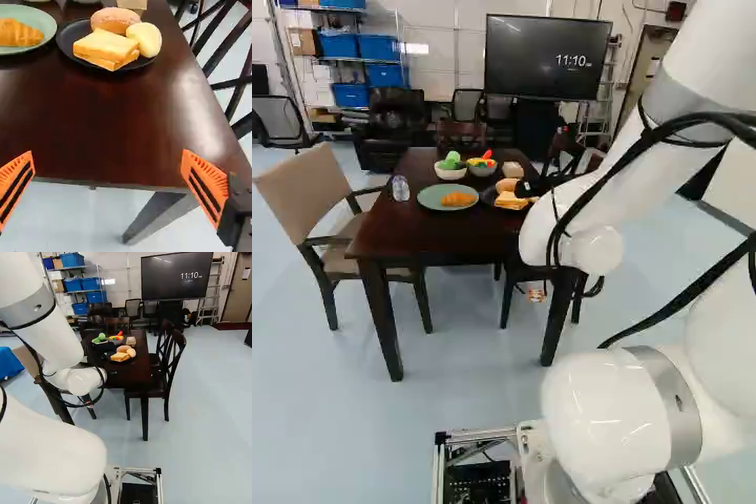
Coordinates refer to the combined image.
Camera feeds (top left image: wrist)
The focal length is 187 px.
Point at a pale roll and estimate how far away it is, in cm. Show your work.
Position in the image: (146, 38)
Endpoints: (137, 45), (158, 28)
Apparent size = √((158 − 137)² + (45 − 28)²) = 27 px
True size ≈ 6.4 cm
Depth = focal length × true size / apparent size = 187 × 6.4 / 27 = 44.3 cm
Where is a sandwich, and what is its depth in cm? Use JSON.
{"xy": [104, 47], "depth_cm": 37.3}
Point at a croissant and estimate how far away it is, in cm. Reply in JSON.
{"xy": [11, 32], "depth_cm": 40.2}
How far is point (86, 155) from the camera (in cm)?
26.4
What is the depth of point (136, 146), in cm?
28.4
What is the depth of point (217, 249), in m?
0.805
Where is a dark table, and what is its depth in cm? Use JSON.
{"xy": [85, 123], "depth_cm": 30.4}
